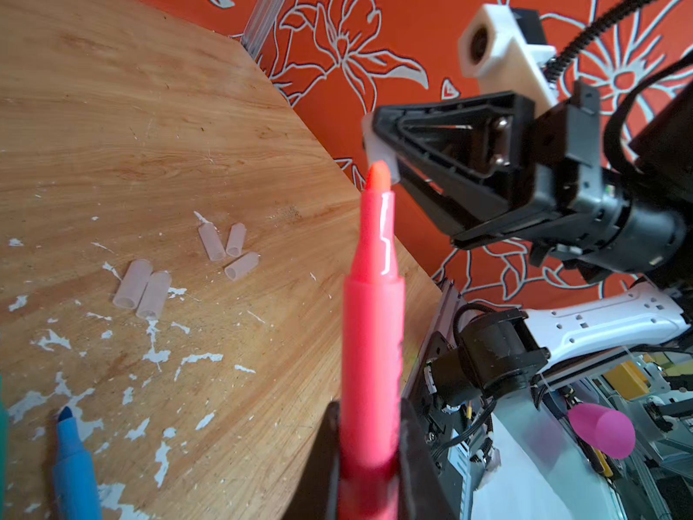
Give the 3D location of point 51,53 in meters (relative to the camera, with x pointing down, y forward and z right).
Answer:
(-0.205, 0.318, -0.312)

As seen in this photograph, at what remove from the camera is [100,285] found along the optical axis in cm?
22.8

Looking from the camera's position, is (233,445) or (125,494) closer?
(125,494)

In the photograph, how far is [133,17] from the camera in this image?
1.497ft

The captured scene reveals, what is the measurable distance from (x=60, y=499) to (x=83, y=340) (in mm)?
84

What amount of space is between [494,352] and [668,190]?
8.42 inches

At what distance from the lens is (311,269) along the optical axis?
39.4 cm

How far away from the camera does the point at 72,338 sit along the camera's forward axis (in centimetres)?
20.1

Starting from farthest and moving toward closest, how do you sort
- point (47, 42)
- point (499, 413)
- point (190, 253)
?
point (499, 413) → point (47, 42) → point (190, 253)

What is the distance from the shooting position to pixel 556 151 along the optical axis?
14.5 cm

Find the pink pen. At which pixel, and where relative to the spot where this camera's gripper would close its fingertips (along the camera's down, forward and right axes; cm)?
(371, 342), offset (-3.1, -3.2, 0.1)

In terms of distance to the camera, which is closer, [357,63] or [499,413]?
[499,413]

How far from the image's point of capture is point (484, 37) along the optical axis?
0.198m

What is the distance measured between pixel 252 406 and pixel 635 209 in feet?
0.974

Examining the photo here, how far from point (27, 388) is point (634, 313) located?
1.793 ft

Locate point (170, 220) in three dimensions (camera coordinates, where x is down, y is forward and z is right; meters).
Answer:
(-0.037, 0.297, -0.175)

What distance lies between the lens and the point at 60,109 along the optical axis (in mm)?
288

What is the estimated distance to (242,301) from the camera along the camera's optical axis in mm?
297
